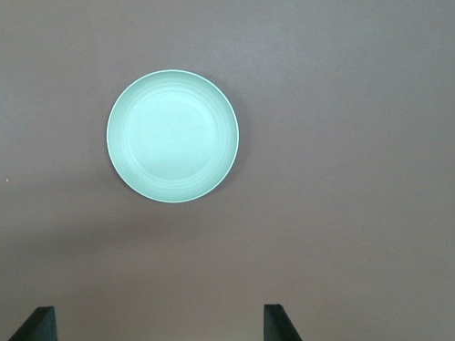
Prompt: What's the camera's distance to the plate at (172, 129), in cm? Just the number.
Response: 60.9

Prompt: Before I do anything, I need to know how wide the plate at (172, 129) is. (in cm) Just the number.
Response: 22.4

